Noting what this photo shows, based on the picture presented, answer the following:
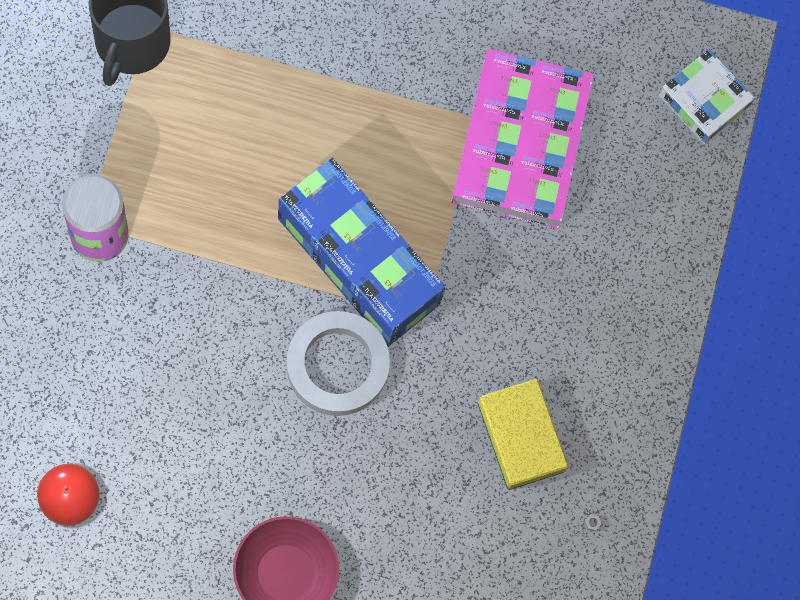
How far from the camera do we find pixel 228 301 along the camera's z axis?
8.163ft

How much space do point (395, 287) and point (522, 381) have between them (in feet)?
0.622

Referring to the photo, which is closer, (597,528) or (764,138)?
(597,528)

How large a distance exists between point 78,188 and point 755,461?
1269mm

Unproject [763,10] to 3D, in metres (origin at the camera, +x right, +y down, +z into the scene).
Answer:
(0.567, -0.452, 3.424)

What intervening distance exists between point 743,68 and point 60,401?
0.892 meters

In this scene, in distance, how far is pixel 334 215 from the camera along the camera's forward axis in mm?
2441

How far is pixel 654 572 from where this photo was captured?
317.6cm

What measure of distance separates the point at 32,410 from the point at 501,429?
0.522 m

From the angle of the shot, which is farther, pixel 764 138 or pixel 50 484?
pixel 764 138

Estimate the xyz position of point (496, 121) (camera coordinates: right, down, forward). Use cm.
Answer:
(11.2, -20.6, 253.8)

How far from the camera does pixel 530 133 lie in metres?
2.537

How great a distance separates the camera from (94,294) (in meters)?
2.480

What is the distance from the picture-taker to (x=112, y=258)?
2485 millimetres

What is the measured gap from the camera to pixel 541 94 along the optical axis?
100.40 inches

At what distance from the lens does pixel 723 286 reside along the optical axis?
10.824ft

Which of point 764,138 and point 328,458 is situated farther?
point 764,138
